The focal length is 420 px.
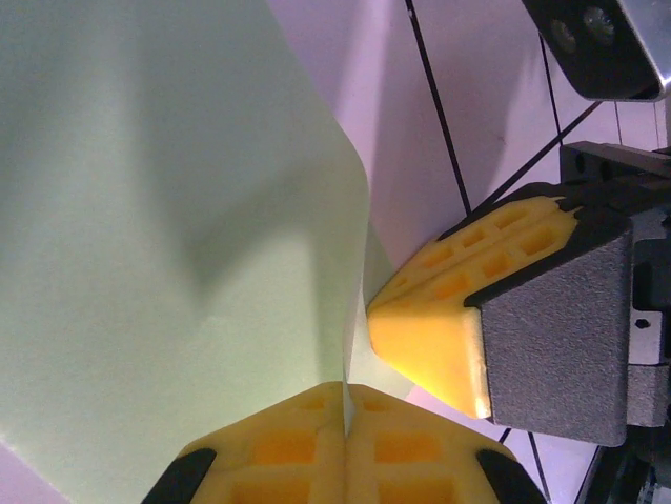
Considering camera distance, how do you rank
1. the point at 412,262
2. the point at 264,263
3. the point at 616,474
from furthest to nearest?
the point at 616,474 > the point at 412,262 > the point at 264,263

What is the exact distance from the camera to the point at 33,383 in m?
0.07

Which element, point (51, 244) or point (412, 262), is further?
point (412, 262)

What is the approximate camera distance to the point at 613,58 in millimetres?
98

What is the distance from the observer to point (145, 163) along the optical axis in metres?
0.09

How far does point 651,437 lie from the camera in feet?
0.90

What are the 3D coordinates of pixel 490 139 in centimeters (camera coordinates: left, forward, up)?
(-6.6, 17.7, 4.8)

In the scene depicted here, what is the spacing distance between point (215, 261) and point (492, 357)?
70mm

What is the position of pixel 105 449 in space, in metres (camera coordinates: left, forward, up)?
(0.046, 0.082, -0.040)

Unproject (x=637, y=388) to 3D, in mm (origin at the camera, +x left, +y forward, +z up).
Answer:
(-77, 106, -35)

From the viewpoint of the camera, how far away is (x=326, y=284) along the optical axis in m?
0.12

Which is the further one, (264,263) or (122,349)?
(264,263)

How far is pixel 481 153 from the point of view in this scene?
0.17m

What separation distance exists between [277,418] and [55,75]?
0.246ft

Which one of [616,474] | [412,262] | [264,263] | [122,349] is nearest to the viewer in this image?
[122,349]

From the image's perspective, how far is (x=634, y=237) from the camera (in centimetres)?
9.2

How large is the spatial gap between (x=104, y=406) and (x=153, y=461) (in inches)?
0.67

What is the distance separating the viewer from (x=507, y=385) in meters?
0.10

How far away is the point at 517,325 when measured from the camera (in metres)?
0.10

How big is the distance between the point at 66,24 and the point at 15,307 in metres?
0.05

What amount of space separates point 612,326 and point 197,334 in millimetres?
94

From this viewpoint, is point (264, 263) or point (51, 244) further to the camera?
point (264, 263)
